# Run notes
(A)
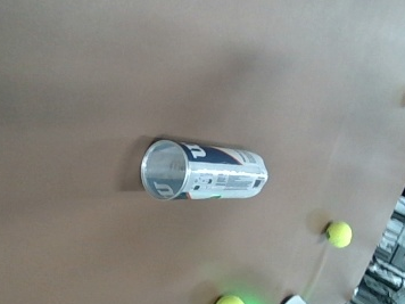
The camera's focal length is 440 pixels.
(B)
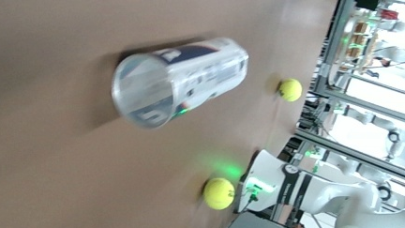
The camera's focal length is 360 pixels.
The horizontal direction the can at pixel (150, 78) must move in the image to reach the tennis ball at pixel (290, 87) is right.
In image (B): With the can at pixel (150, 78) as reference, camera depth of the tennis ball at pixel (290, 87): farther.
